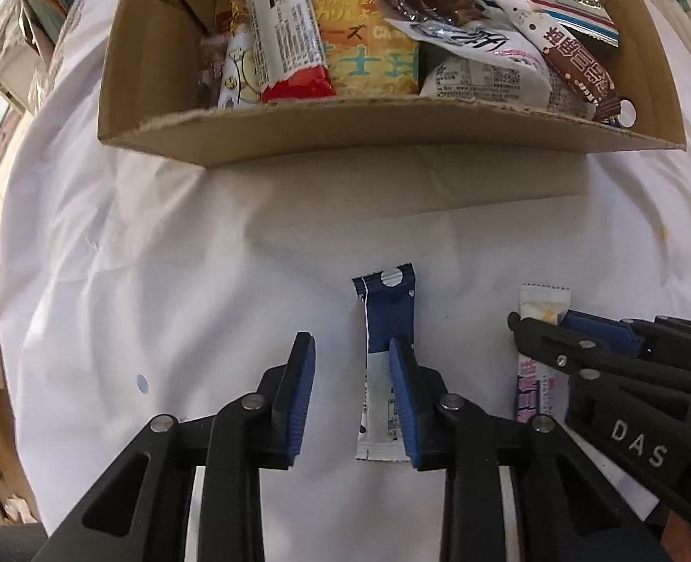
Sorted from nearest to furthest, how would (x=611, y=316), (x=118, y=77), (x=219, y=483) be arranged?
(x=219, y=483)
(x=118, y=77)
(x=611, y=316)

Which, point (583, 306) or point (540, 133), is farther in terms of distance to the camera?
point (583, 306)

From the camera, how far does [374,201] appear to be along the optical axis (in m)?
0.159

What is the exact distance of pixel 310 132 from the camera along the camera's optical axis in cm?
10.9

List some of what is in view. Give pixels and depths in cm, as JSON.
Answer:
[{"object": "open cardboard box", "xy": [349, 130], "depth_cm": 11.0}, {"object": "navy-and-white snack stick", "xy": [386, 315], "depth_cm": 13.0}]

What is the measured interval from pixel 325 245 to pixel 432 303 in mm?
60

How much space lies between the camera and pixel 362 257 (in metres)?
0.152

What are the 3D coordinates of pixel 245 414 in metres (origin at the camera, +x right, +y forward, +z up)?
(-0.026, 0.071, -0.035)

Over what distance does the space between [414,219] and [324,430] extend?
11.5 centimetres

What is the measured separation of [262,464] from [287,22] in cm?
17.3

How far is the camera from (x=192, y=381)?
0.454 feet

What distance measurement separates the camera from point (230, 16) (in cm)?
13.5

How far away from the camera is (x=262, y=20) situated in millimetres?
110

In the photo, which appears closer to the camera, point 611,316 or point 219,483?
point 219,483

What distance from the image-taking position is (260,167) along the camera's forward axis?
16.3cm

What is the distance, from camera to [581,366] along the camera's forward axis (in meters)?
0.087

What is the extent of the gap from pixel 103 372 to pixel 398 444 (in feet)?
0.554

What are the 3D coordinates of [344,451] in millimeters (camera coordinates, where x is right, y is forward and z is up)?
(-1, 131, -81)
